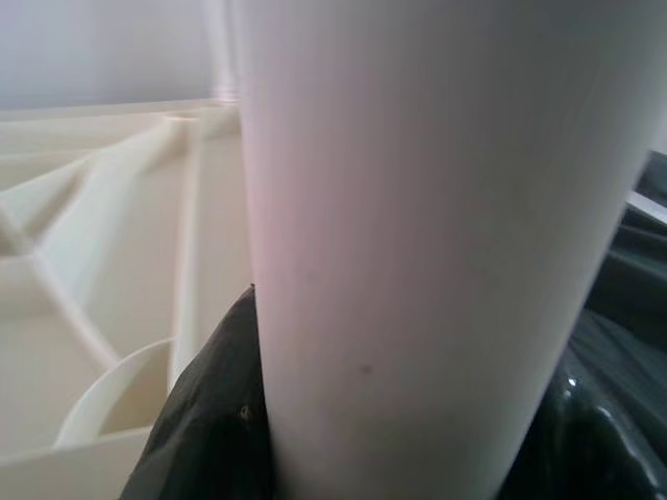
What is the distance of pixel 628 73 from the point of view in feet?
0.147

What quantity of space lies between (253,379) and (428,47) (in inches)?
1.89

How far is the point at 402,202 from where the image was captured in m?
0.052

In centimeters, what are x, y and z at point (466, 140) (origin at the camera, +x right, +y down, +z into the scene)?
(1.5, -1.2, 4.8)

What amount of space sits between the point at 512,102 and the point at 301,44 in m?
0.024

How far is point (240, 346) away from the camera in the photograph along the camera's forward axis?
64 mm

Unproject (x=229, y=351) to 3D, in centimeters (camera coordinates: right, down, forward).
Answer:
(-1.6, 1.6, 6.3)

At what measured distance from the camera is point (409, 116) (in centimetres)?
4.8

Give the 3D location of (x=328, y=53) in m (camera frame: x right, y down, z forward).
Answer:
(-0.001, -0.022, 0.048)

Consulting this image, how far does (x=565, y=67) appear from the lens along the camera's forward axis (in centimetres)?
4.4

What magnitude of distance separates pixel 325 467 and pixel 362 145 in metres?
0.044

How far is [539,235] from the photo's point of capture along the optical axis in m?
0.052

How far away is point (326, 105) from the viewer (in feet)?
0.164

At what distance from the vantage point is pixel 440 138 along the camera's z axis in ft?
0.159

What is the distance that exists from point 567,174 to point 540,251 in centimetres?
1.0

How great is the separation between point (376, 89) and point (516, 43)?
0.049 ft

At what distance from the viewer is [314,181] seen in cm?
5.4
